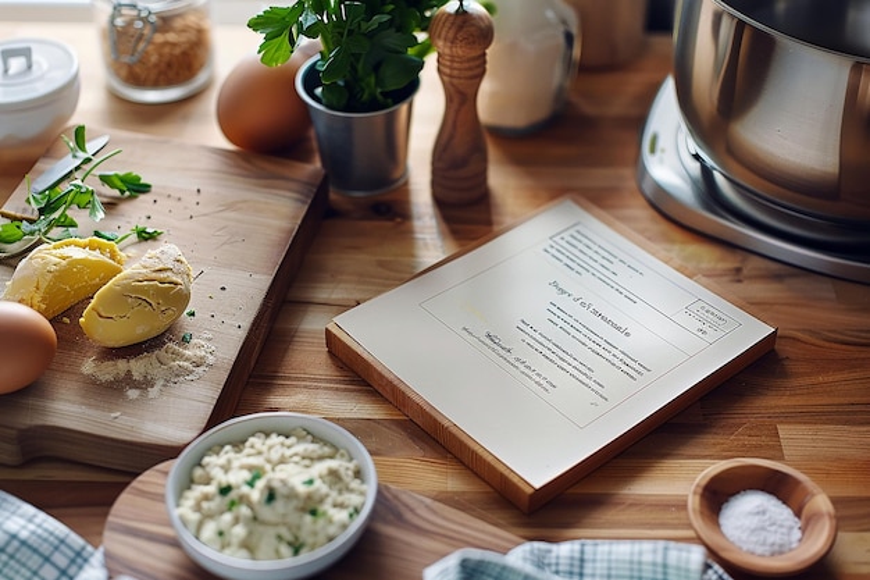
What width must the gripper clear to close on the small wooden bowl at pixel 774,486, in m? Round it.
I'd say 0.07 m.

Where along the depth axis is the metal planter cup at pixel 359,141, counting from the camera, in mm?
970 mm or so.

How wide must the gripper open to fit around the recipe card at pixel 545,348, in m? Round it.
0.14 m

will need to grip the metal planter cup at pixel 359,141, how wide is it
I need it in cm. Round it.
About 7 cm, judging by the image.

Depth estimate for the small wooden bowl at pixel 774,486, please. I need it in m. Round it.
It's roughly 0.79 m from the lens.

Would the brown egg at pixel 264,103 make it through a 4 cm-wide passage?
No.

